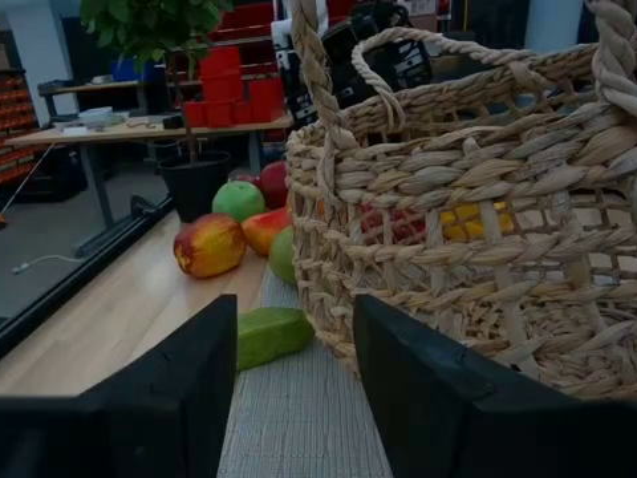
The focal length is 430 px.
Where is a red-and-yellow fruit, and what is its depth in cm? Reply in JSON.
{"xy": [209, 247], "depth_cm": 51.5}
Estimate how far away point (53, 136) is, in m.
2.840
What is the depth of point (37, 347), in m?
0.424
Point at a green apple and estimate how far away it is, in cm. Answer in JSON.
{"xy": [238, 201], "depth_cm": 62.7}
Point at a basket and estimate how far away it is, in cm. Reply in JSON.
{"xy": [532, 194], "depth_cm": 16.7}
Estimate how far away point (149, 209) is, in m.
0.770
